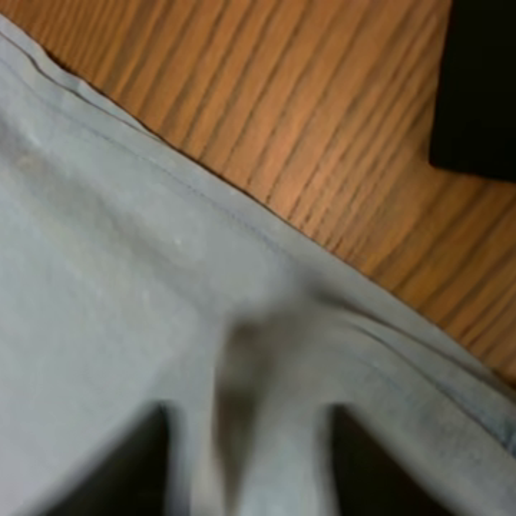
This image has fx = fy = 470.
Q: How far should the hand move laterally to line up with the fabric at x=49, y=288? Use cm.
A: 8.9 cm left
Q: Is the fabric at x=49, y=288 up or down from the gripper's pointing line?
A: down
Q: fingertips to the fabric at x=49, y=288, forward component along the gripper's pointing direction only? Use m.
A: about 0.109 m
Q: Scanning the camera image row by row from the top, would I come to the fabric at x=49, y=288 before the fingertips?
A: yes
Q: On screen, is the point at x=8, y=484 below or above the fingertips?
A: below
